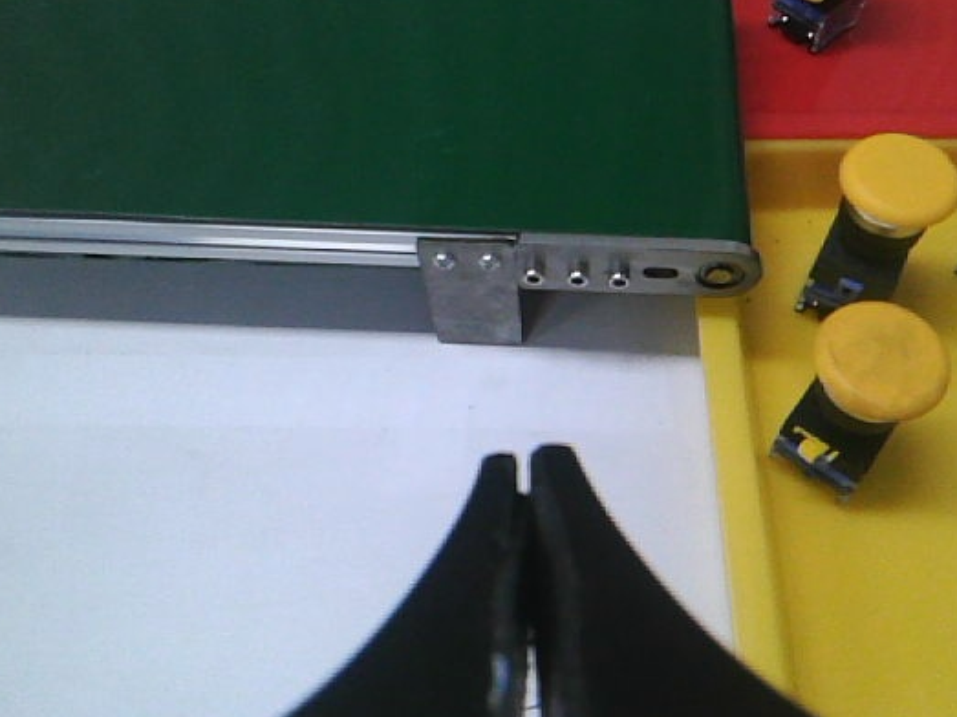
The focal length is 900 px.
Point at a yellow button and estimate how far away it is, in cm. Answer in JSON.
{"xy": [882, 361], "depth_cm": 26.1}
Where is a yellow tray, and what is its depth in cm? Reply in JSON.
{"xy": [939, 602], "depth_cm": 29.5}
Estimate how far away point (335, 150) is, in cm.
31.8
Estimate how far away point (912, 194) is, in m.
0.292
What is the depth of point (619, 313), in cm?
36.4
